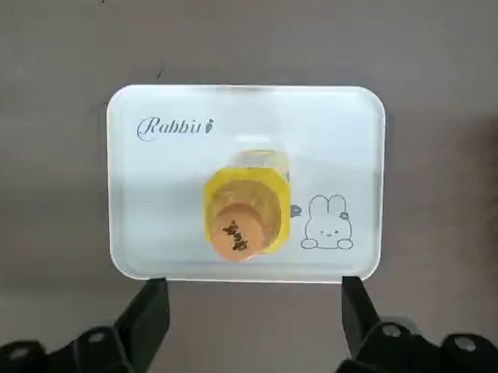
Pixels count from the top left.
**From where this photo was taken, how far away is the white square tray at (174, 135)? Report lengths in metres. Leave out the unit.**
0.413

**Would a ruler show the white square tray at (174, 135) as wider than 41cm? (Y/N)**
N

